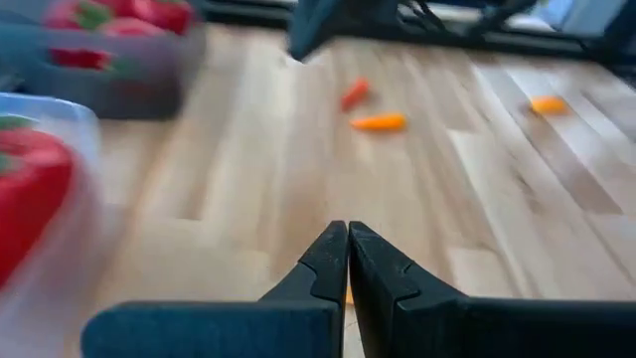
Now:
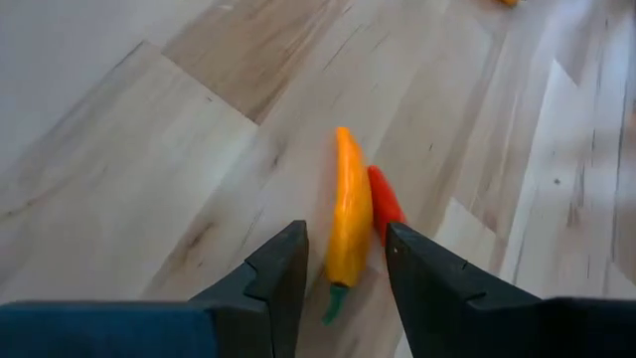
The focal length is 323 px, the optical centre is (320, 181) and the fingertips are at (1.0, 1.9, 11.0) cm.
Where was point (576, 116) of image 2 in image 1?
[488, 149]
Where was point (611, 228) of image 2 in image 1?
[568, 193]
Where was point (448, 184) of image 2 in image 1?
[441, 241]
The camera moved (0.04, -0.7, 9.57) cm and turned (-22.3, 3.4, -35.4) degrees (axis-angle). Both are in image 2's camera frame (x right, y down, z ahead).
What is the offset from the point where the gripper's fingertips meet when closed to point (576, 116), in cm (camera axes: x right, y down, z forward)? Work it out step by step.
In image 1: (488, 149)
Lens distortion: small
With the camera's turn undone = (488, 149) rotated by (22.3, -3.4, 35.4) degrees = (499, 129)
Parallax in x = 499 - 576 = -77 px
Pixels from centre = 499 - 320 = 179 px
Depth = (focal length * move right - pixels from centre * move ahead) / parallax = (323 * 0.04 - 179 * 9.57) / (-77) = (12.92 - 1713.03) / (-77) = -1700.11 / (-77) = 22.1 cm
Right of the camera ≈ 17.8 cm
Down from the camera ≈ -4.5 cm
From the fingertips = (right, down, depth) - fingertips = (17.8, -4.5, 22.1) - (1.0, 1.9, 11.0) = (16.8, -6.4, 11.1) cm
Between the fingers? no
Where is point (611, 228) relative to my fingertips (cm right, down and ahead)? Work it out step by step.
In image 1: (568, 193)
Lens distortion: small
With the camera's turn undone = (568, 193) rotated by (22.3, -3.4, 35.4) degrees = (521, 205)
Parallax in x = 521 - 611 = -90 px
Pixels from centre = 521 - 320 = 201 px
Depth = (focal length * move right - pixels from centre * move ahead) / parallax = (323 * 0.04 - 201 * 9.57) / (-90) = (12.92 - 1923.57) / (-90) = -1910.65 / (-90) = 21.2 cm
Right of the camera ≈ 19.4 cm
Down from the camera ≈ 3.1 cm
From the fingertips = (right, down, depth) - fingertips = (19.4, 3.1, 21.2) - (1.0, 1.9, 11.0) = (18.4, 1.2, 10.2) cm
Between the fingers? no
